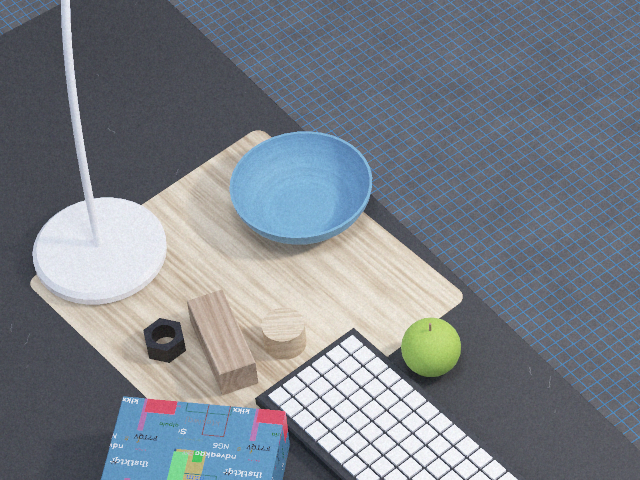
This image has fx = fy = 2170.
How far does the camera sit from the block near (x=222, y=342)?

About 218 centimetres

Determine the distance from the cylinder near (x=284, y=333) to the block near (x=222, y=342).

About 6 centimetres

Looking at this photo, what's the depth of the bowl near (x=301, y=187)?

About 235 centimetres

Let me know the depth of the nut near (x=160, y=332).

About 223 centimetres

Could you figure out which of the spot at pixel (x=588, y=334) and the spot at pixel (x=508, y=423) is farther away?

The spot at pixel (x=588, y=334)

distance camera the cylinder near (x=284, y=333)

About 219 centimetres

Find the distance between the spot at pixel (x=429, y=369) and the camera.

About 215 centimetres

